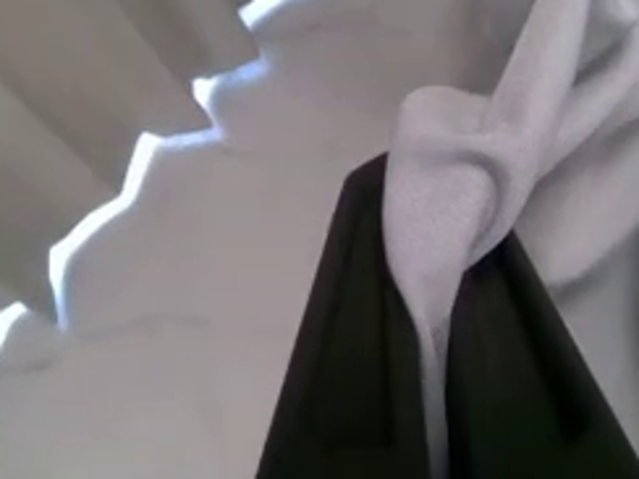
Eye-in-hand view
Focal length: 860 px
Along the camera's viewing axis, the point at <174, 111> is 1.54 meters out.
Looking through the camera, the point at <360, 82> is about 1.50 meters away.
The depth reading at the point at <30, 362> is 1.43 meters.
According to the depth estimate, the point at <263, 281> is 1.37 meters from the camera.
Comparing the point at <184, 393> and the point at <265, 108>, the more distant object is the point at <265, 108>.
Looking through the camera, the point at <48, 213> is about 1.45 meters away.
